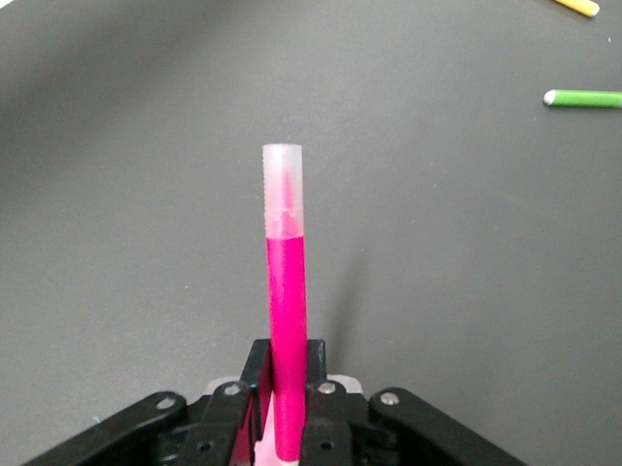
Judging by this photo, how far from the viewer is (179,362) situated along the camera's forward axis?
28.4 centimetres

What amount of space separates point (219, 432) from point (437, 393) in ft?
0.819

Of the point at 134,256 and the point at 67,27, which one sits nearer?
the point at 134,256

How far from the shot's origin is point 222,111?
1.299 feet

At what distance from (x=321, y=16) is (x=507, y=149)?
28.7cm

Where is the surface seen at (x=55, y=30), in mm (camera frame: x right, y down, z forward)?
(-289, -231, 418)

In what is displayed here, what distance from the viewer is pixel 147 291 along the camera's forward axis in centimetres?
30.4

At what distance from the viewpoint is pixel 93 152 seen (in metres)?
0.355

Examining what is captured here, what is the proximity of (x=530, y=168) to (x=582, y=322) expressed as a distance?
0.170 metres

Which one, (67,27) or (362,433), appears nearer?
(362,433)

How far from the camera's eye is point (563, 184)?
0.406 m

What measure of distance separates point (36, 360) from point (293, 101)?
33.2 cm

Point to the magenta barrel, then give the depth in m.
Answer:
[288, 302], 0.145 m

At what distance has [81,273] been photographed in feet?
0.999

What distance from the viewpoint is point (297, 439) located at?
0.476 feet

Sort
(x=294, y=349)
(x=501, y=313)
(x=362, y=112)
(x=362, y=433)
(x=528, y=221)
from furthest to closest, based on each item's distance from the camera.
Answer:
(x=362, y=112) > (x=528, y=221) > (x=501, y=313) > (x=294, y=349) > (x=362, y=433)

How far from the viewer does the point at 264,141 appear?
385mm

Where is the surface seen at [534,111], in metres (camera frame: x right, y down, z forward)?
(0.266, -0.153, 0.452)
